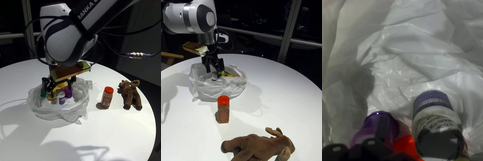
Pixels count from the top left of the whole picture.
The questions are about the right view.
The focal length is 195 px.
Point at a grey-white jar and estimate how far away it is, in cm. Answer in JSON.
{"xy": [437, 125], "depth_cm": 15.6}
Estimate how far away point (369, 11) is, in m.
0.206
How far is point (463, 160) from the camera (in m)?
0.204
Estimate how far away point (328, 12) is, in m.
0.153
